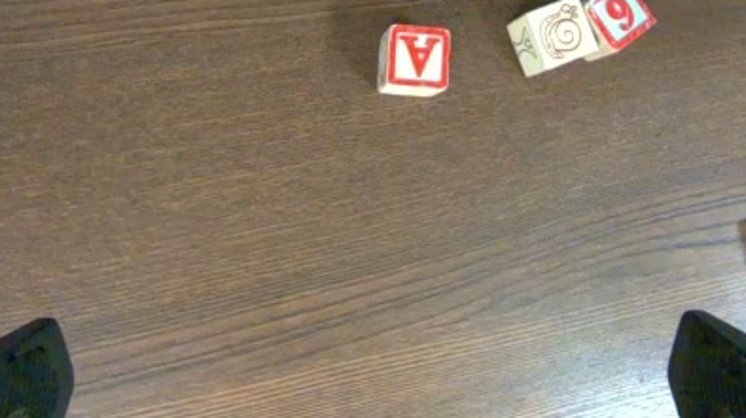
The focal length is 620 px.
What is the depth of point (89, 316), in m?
0.293
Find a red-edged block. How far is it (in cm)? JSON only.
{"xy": [417, 46], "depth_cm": 29.4}
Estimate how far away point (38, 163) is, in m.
0.294
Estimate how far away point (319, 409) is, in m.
0.307
